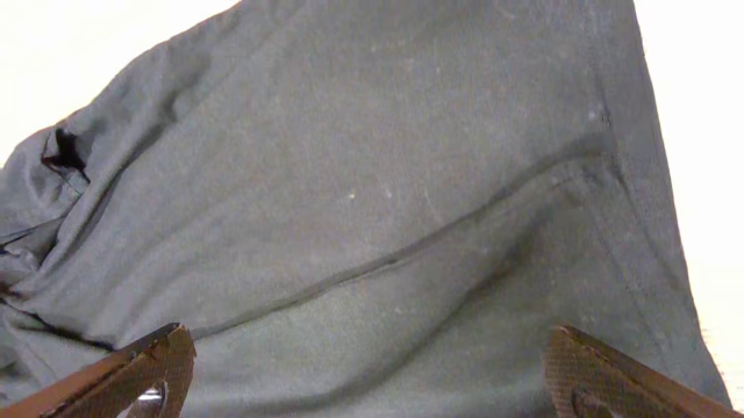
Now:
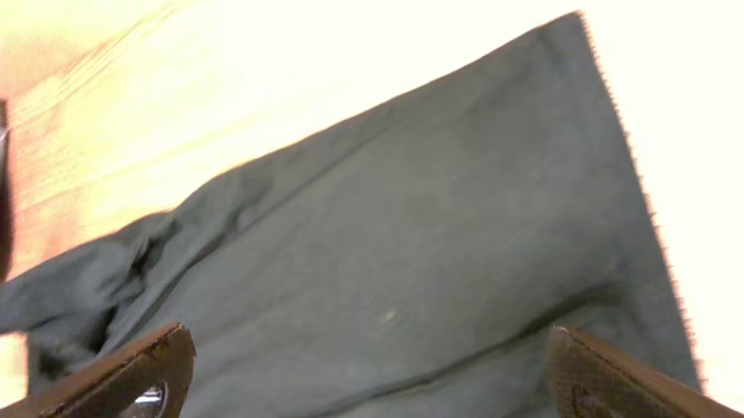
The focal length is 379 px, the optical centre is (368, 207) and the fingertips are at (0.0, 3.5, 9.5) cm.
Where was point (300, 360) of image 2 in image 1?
[260, 253]
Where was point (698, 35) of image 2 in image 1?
out of view
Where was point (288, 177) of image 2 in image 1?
[227, 48]
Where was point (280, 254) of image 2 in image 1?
[226, 141]
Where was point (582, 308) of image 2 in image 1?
[560, 165]
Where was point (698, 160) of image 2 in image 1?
out of view
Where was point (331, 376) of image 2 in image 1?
[294, 266]
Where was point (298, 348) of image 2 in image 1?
[256, 241]
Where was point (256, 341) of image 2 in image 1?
[211, 238]
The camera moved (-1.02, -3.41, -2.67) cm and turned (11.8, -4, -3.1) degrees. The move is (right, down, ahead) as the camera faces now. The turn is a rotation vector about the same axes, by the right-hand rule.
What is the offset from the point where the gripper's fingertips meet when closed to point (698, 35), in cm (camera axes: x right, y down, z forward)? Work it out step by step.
Match in image 1: out of view, so can't triangulate
Depth by eye ~ 20.7 cm
Right of the camera ~ 18.2 cm
Down from the camera ~ -9.5 cm
From the fingertips = (right, down, depth) - fingertips = (18.2, -9.5, 20.7) - (0.0, 3.5, 9.5) = (18.2, -13.0, 11.2) cm
Is that point where the fingertips would close? no
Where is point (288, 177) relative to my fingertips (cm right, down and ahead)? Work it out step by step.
Match in image 1: (227, 48)
Lens distortion: small
Without the rotation = (227, 48) rotated by (-11.8, 4, 3.1) degrees = (270, 130)
Parallax in y = 130 - 177 = -47 px
Pixels from centre = 130 - 207 = -77 px
Depth = (focal length * move down - pixels from centre * move ahead) / parallax = (379 * (-3.41) - (-77) * (-2.67)) / (-47) = (-1292.39 - 205.59) / (-47) = -1497.98 / (-47) = 31.9 cm
Right of the camera = (x - centre x) * depth / focal length = (288 - 368) * 31.9 / 379 = -6.7 cm
Down from the camera = (y - centre y) * depth / focal length = (177 - 207) * 31.9 / 379 = -2.5 cm
From the fingertips = (right, down, depth) - fingertips = (-6.7, -2.5, 31.9) - (0.0, 3.5, 9.5) = (-6.7, -6.0, 22.4) cm
Is that point where the fingertips would close? no
